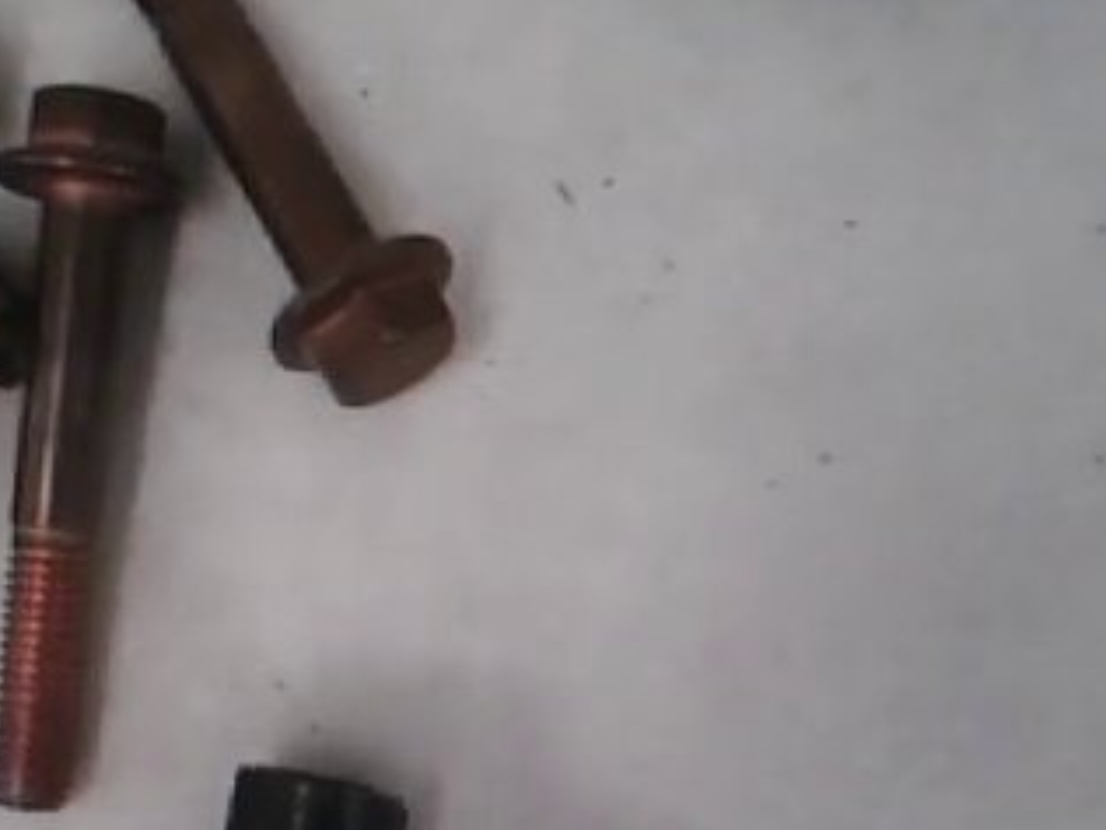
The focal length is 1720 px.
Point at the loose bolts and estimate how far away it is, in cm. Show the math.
Position in the image: (57, 457)
Opposite edges: (78, 769), (82, 89)
Apparent size = √((82 − 78)² + (769 − 89)²) = 680 px
Physical size ≈ 6.6 cm
Distance = focal length × physical size / apparent size = 1720 × 6.6 / 680 = 16.7 cm
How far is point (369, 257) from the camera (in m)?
0.159
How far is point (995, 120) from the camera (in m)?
0.162
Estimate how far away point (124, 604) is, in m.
0.174
